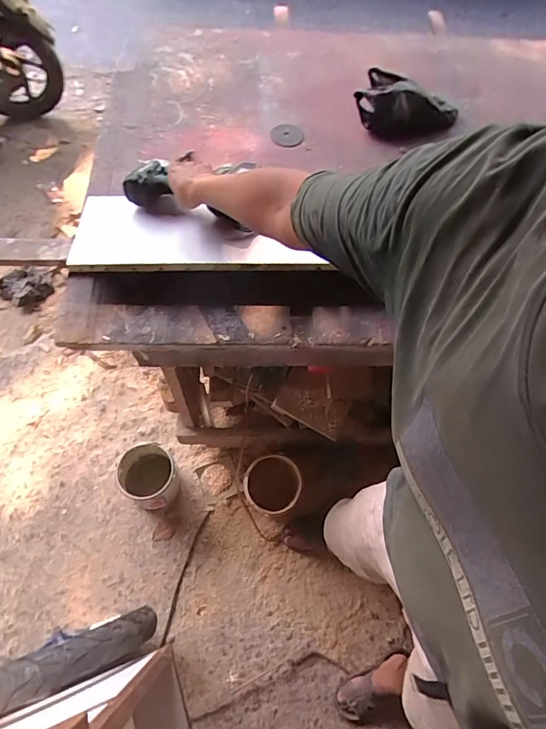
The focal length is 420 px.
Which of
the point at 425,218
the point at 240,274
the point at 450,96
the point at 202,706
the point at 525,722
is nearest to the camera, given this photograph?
the point at 525,722

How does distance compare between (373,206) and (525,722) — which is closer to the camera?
(525,722)

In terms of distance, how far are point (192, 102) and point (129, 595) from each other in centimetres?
147.5

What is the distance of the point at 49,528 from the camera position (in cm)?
145.4

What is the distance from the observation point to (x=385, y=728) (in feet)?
4.233

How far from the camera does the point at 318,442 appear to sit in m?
1.431

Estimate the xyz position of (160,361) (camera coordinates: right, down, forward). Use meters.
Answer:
(-0.218, -0.007, 0.823)

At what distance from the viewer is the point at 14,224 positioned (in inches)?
79.41

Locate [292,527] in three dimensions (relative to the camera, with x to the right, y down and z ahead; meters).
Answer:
(0.066, 0.560, 1.451)

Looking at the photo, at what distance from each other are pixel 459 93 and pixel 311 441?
1.094 metres

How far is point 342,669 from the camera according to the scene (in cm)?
133.4

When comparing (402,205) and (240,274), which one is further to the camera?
(240,274)

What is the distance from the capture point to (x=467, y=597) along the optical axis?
0.277 meters

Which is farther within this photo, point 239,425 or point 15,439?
point 15,439

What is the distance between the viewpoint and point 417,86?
1070mm

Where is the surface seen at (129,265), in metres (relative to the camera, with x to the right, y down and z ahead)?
(-0.266, -0.183, 0.780)

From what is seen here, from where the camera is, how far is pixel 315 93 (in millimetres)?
1097

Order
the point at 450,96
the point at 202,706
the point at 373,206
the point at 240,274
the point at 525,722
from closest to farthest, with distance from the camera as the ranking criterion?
the point at 525,722, the point at 373,206, the point at 240,274, the point at 450,96, the point at 202,706

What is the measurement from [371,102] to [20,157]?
6.801 feet

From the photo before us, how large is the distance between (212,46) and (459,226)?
1200 mm

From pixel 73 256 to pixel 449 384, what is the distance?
2.366 ft

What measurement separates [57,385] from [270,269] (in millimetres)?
1264

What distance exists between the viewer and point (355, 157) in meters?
1.011
